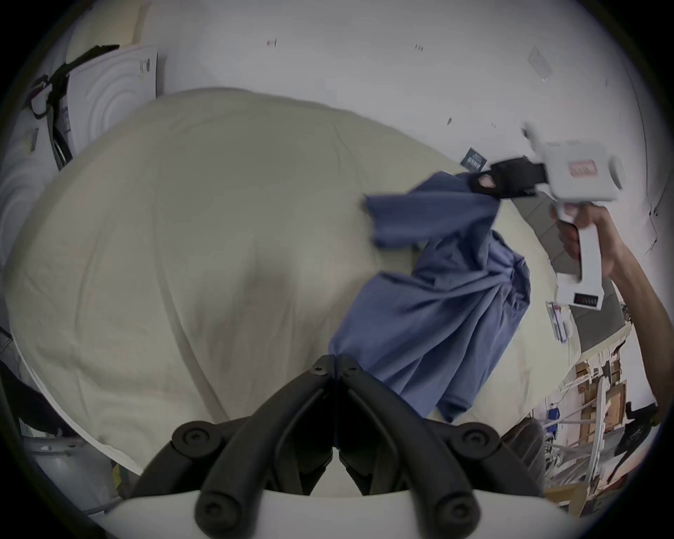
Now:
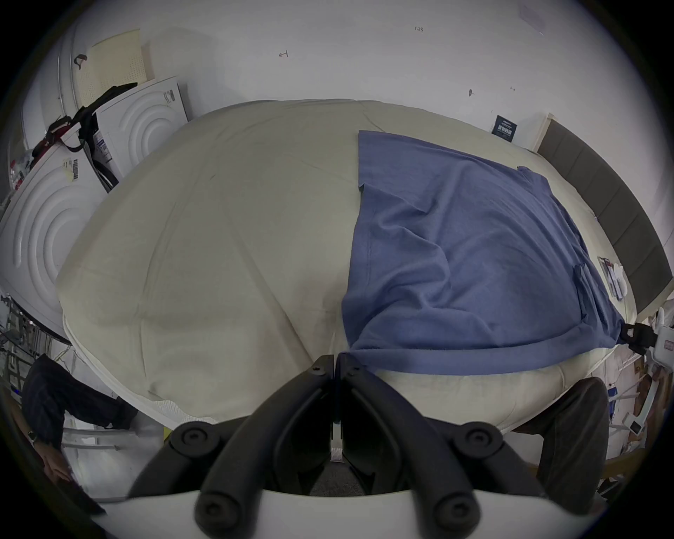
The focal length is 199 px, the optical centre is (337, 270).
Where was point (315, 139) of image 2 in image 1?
[270, 148]
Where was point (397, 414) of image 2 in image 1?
on the gripper
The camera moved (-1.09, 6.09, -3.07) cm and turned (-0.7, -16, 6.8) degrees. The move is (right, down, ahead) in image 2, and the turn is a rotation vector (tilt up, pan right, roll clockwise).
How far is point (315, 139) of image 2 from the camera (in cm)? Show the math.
Same point in image 1: (270, 148)
Lens distortion: too large to triangulate
Depth by eye ~ 36.1 cm
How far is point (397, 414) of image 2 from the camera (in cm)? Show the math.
Same point in image 1: it moves with the camera, so can't triangulate
Depth by eye ~ 5.4 cm
